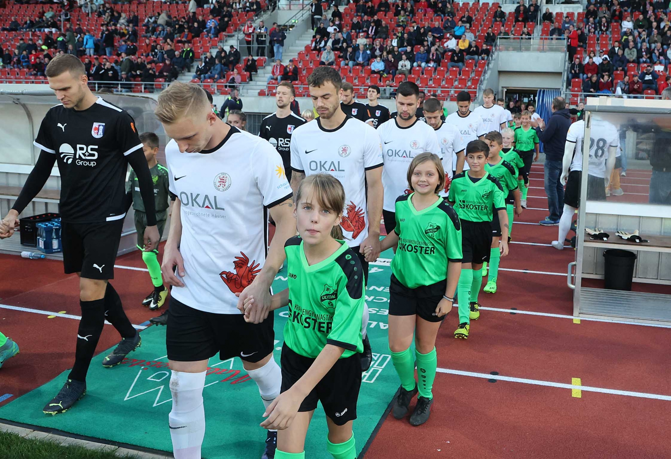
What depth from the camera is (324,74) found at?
4461 mm

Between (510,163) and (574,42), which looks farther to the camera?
(574,42)

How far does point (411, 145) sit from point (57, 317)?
13.8 feet

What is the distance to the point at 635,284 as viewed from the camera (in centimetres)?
846

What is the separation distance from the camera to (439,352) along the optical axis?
5.84m

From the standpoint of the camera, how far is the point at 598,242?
713 cm

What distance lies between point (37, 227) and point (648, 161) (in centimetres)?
866

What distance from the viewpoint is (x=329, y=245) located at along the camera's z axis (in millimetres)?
2973

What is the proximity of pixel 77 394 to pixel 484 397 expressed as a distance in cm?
319

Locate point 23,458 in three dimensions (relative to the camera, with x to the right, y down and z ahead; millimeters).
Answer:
(-1970, 1449, 3861)

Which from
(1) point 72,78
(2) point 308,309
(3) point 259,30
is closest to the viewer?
(2) point 308,309

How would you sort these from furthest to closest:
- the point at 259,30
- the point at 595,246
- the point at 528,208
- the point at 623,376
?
the point at 259,30
the point at 528,208
the point at 595,246
the point at 623,376

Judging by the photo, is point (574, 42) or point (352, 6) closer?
point (574, 42)

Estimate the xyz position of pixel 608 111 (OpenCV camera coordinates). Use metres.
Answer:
(2.96, -1.28, 6.61)

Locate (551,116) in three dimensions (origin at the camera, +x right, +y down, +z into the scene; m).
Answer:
(4.18, -2.17, 11.80)

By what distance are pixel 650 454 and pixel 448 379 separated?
1627 millimetres

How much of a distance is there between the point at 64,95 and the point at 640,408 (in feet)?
16.2

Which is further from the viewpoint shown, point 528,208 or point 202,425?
point 528,208

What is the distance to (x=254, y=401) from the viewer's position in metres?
4.73

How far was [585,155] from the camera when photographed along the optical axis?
6.78 metres

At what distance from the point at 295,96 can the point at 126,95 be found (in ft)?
47.9

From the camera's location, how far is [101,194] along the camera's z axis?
4.55 m

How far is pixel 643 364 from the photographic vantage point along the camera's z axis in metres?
5.68
